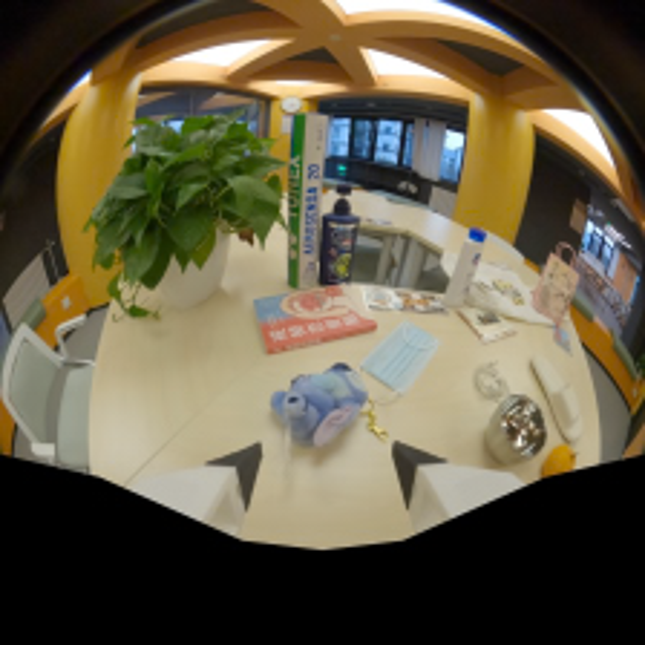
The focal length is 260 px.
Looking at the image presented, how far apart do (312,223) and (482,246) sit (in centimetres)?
39.7

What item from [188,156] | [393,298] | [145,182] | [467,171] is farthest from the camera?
[467,171]

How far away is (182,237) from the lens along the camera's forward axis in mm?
306

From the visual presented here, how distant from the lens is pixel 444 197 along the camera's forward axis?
394.9 centimetres

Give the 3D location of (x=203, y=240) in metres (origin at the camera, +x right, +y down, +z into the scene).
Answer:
(-0.181, -0.127, 0.337)

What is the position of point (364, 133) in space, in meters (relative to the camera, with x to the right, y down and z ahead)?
(0.982, -4.505, 4.608)

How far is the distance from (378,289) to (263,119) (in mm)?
5179

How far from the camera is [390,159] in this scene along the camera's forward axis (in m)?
4.63

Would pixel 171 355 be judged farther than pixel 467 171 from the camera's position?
No

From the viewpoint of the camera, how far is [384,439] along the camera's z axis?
1.042 ft

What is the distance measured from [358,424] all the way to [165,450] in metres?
0.28

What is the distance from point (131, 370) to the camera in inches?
14.27

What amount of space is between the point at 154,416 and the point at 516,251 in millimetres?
1749

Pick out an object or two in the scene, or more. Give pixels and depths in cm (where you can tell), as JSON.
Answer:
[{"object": "small orange fruit", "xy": [557, 462]}, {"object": "white chair", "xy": [35, 395]}, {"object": "light blue face mask", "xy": [398, 355], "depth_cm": 44.2}, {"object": "leafy green plant", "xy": [179, 194], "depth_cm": 26.8}, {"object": "shiny metal bowl", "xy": [516, 427], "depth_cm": 24.0}, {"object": "dark bottle", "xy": [341, 243], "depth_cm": 52.2}]

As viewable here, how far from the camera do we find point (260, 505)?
0.770 ft

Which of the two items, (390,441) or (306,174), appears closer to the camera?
(390,441)

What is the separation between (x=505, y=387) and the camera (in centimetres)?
38.7

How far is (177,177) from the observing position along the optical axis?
273 mm
